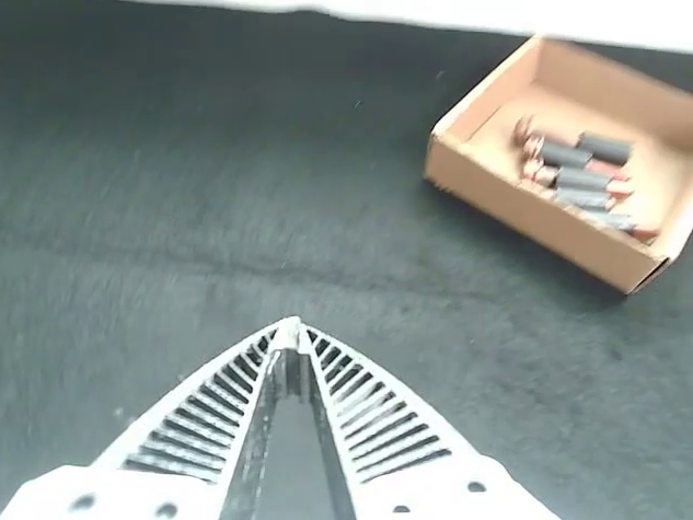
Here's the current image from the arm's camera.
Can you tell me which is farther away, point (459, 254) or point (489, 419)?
point (459, 254)
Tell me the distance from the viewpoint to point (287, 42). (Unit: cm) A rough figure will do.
about 43 centimetres
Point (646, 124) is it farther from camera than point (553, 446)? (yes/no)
yes
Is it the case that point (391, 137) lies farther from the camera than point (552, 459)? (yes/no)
yes
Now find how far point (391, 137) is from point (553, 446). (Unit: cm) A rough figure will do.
about 23 centimetres
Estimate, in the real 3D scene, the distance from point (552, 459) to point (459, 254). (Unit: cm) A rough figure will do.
about 13 centimetres
